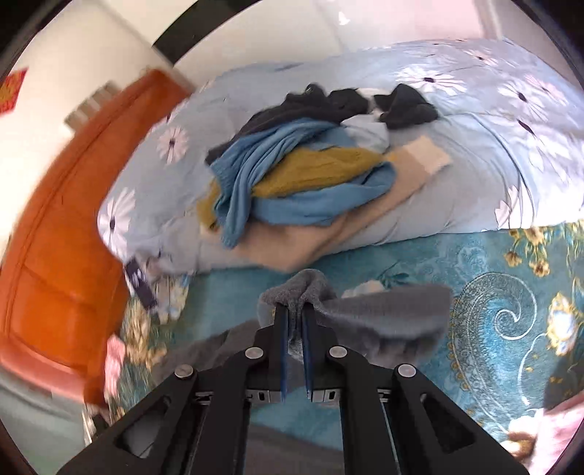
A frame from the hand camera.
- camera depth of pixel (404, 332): 125 mm
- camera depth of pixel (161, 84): 830 mm
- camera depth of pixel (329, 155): 304 mm
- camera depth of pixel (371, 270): 312 mm
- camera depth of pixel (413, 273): 277 mm
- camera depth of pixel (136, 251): 528 mm
